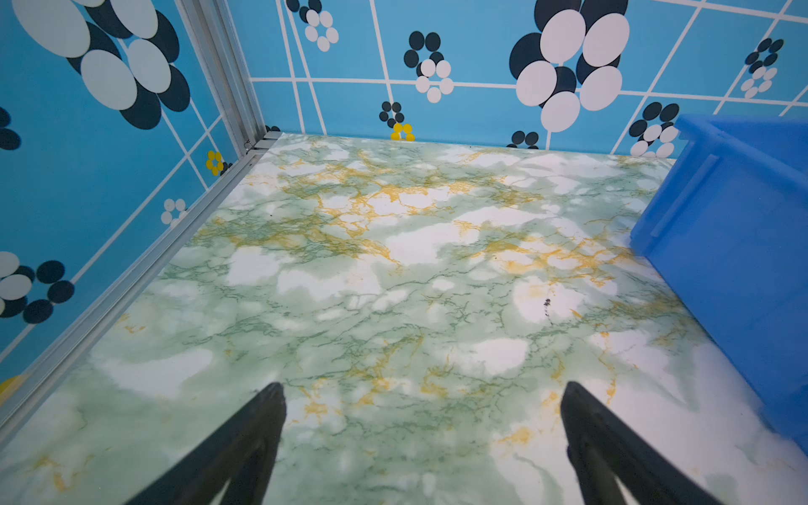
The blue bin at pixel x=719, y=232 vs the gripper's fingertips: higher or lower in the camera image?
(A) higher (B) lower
(A) higher

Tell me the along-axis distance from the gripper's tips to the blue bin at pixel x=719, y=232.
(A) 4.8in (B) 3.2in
(A) 4.8in

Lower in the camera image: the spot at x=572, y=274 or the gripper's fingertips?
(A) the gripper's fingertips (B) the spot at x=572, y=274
(A) the gripper's fingertips

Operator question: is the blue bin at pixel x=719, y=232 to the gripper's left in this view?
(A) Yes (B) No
(B) No

